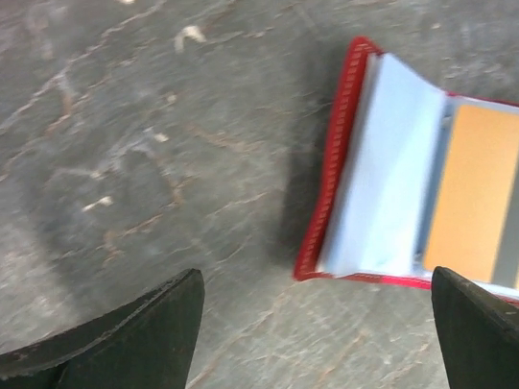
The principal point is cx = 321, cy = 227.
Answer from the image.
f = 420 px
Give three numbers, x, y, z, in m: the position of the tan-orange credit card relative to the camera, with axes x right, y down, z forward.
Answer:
0.091, -0.040, 0.204
